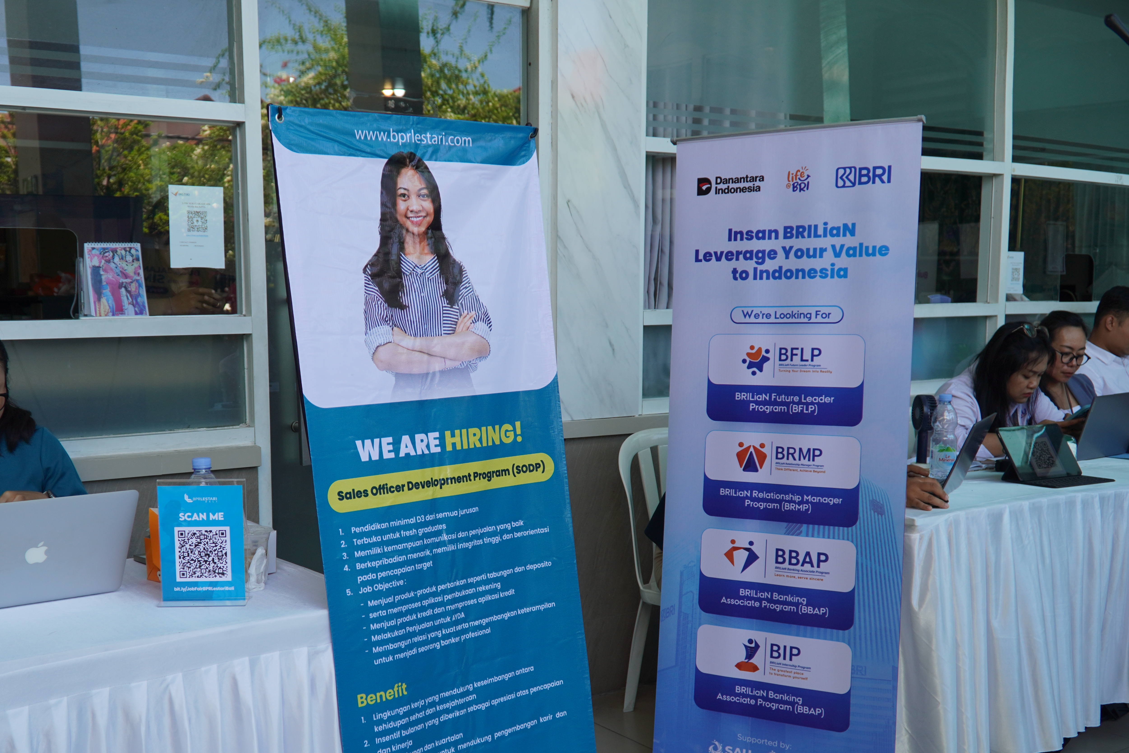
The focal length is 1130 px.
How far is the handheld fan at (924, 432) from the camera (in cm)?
346.2
